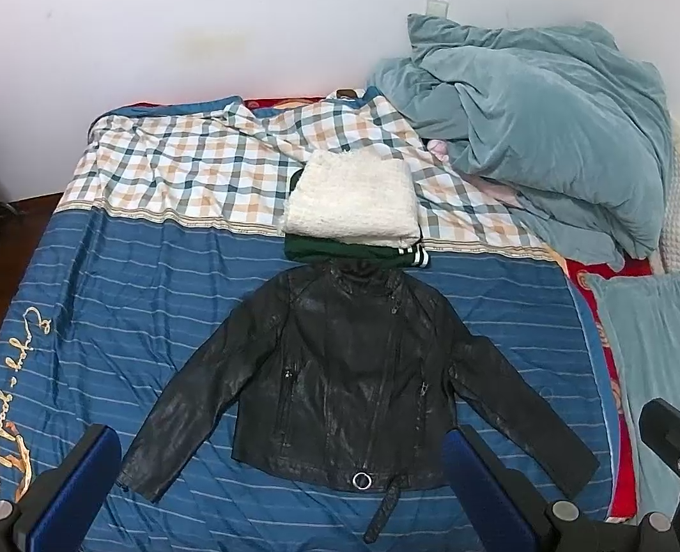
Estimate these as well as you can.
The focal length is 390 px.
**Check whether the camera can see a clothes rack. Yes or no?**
No

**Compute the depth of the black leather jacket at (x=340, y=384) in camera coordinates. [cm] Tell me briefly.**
The z-distance from the camera to the black leather jacket at (x=340, y=384) is 74 cm.

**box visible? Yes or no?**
No

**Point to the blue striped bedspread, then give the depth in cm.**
(x=149, y=326), 78 cm

